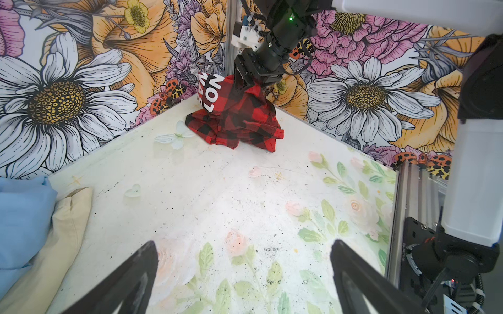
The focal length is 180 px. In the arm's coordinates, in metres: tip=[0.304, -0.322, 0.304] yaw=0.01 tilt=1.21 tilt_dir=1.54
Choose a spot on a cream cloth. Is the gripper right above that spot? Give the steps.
Cream cloth: pixel (62, 231)
Where the gripper would land: (227, 303)
Offset right in the picture ~ -0.302 m
Offset up in the picture ~ 0.093 m
Picture right, in the arm's axes = (cos(yaw), sin(yaw)) = (cos(0.01), sin(0.01)) = (1.000, 0.010)
Picture up, in the arm's axes = (-sin(yaw), cos(yaw)) = (-0.010, 1.000)
Move = offset right * picture right + offset up * picture up = -0.302 * (1.000, 0.010) + 0.093 * (-0.010, 1.000) = (-0.303, 0.090) m
New position = tip + move = (0.304, -0.322) + (-0.303, 0.090) = (0.001, -0.232) m
Distance to move = sqrt((-0.303)**2 + 0.090**2) = 0.316 m
Lined up (within 0.02 m)? 0.316 >= 0.02, so no
